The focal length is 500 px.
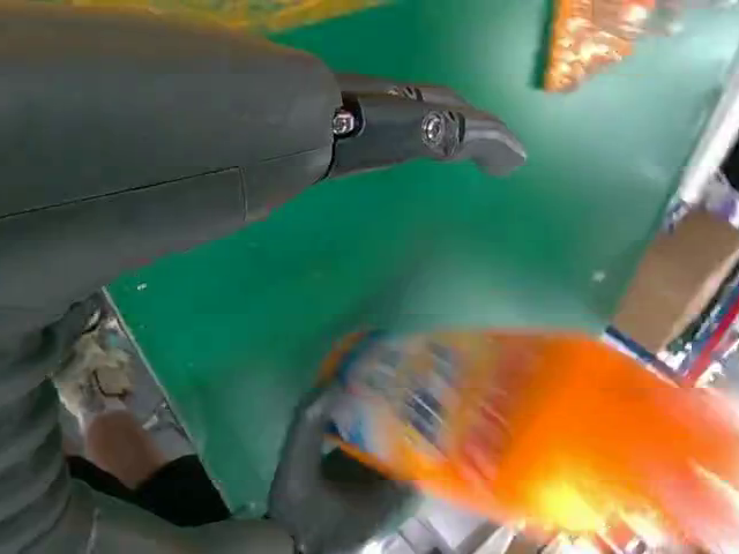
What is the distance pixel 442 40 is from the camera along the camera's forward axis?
297 millimetres

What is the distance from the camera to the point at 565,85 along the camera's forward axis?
15.27 inches

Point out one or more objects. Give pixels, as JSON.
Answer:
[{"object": "blurred bottle", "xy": [543, 426]}]

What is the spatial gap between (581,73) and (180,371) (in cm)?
37.6

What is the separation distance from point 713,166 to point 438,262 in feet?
1.95

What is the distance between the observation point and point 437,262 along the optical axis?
43.3 cm

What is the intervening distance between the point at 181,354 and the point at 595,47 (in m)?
0.39

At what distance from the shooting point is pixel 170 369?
31.7cm

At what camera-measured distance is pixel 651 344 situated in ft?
2.85

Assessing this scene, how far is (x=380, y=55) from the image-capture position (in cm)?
27.6

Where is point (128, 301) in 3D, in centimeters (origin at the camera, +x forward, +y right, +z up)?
(27.4, -13.0, -1.4)

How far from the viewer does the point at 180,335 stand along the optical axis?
30.6 cm

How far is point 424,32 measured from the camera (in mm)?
285

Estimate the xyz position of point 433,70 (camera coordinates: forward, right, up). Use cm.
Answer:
(30.6, 4.0, 12.8)
